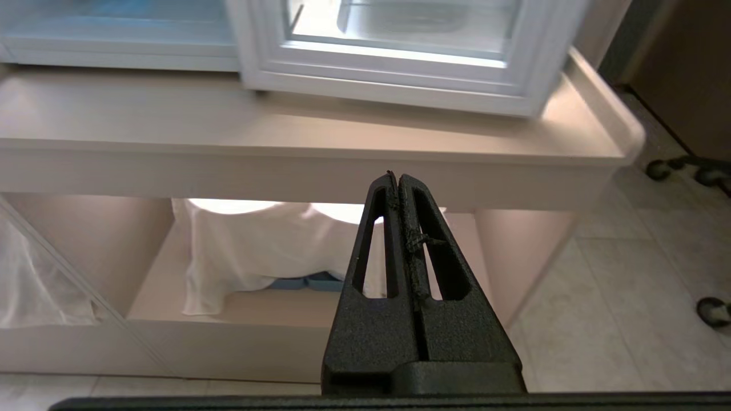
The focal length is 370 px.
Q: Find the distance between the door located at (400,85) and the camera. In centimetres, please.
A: about 43.9 cm
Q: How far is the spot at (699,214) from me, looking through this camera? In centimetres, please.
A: about 155.9 cm
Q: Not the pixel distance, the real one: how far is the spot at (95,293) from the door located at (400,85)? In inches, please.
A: about 27.9 in
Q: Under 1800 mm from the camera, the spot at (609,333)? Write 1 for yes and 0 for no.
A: 1
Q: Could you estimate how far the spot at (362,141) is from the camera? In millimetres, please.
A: about 437 mm
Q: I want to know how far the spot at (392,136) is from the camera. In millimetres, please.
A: about 445 mm
